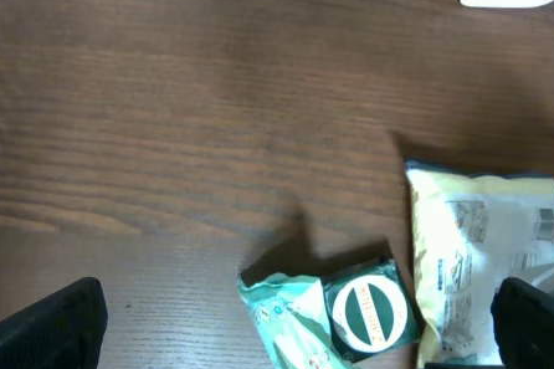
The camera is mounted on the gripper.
Teleop check — nudging the hand 200 millimeters forward, would it still be short of the packet at (487,219)? Return a boolean.
False
Relative to the gripper, how far over to the left or right is the barcode at (548,220)?
186 millimeters right.
What lateral correction lines the TCP up with the packet at (487,219)?
133 millimeters right.
how far till the fingertips are even with the barcode at (548,220)
174 millimeters.
